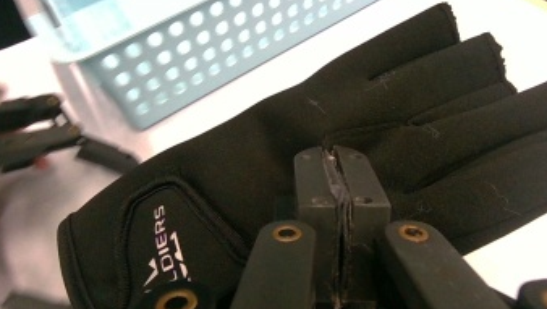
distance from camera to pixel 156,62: 24.2 centimetres
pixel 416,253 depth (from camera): 6.1 centimetres
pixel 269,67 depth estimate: 29.9 centimetres
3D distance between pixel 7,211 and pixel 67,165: 4.7 centimetres
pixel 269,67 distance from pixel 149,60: 10.0 centimetres
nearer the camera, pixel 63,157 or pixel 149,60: Pixel 149,60
